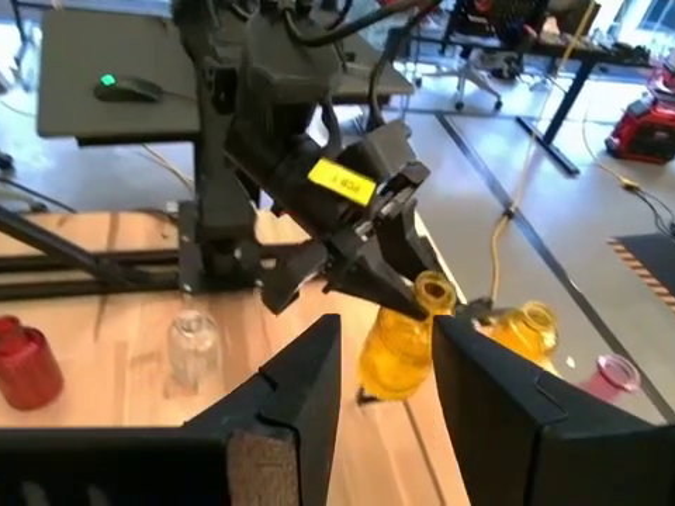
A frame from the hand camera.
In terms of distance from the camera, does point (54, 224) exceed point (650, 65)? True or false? False
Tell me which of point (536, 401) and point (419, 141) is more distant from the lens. point (419, 141)
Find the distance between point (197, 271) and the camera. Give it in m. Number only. 0.71
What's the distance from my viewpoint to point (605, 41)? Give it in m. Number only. 2.64
